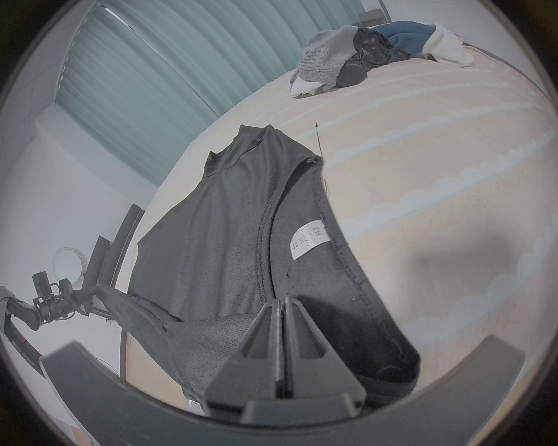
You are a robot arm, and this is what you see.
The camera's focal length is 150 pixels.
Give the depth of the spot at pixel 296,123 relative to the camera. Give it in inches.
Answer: It's roughly 8.7 inches from the lens.
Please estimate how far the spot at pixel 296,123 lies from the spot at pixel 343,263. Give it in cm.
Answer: Roughly 23.2 centimeters.
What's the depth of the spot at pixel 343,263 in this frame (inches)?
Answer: Roughly 3.6 inches.
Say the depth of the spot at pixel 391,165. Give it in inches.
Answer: Looks like 4.0 inches.
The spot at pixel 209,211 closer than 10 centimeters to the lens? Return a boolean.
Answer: false
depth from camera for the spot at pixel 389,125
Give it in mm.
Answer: Roughly 122 millimeters.
